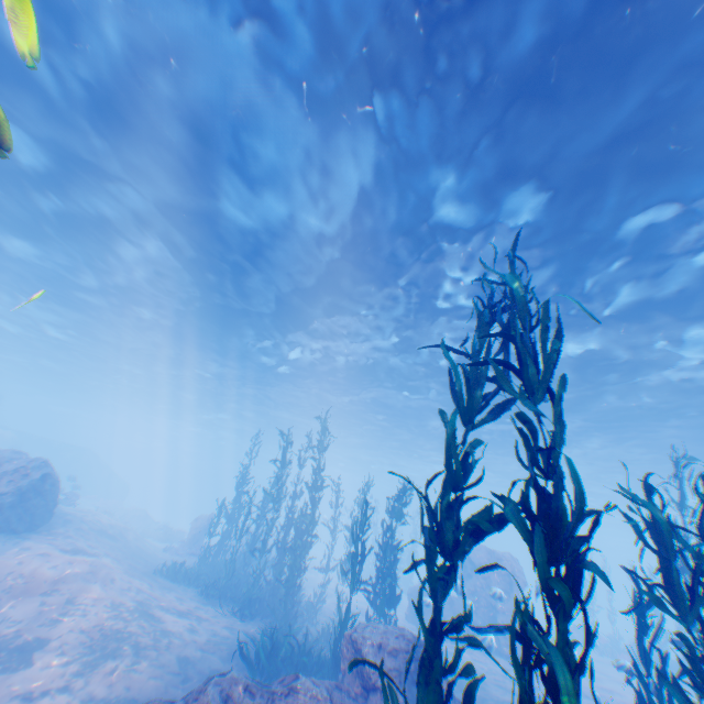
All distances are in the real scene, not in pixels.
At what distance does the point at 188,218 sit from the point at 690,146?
15085 mm

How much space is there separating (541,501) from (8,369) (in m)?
60.1

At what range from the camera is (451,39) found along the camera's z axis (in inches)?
287

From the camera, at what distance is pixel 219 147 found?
1061cm

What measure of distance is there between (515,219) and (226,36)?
8848 mm

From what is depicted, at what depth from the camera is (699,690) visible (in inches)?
150

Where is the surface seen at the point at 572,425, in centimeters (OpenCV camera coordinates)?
(1448, 480, 2311)

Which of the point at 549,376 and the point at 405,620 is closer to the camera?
the point at 549,376

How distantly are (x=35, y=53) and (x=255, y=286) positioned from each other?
44.7 feet

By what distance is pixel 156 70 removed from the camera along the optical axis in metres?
9.04

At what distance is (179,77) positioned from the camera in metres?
9.06

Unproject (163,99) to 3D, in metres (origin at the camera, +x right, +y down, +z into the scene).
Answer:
(-5.18, -6.93, 9.66)

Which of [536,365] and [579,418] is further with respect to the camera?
[579,418]

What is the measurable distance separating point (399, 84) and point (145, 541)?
1005 inches

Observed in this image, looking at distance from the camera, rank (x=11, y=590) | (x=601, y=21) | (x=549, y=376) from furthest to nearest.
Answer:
1. (x=11, y=590)
2. (x=601, y=21)
3. (x=549, y=376)

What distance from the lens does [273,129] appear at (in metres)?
9.75

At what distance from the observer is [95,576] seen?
36.1 ft

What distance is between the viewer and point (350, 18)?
7.32m

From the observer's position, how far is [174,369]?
30.1 meters

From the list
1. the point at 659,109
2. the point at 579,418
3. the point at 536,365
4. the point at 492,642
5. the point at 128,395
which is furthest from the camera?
the point at 128,395

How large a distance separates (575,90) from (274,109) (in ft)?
23.3

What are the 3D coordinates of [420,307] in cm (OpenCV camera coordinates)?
(302, -195, 1544)

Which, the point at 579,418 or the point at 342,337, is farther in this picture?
the point at 579,418
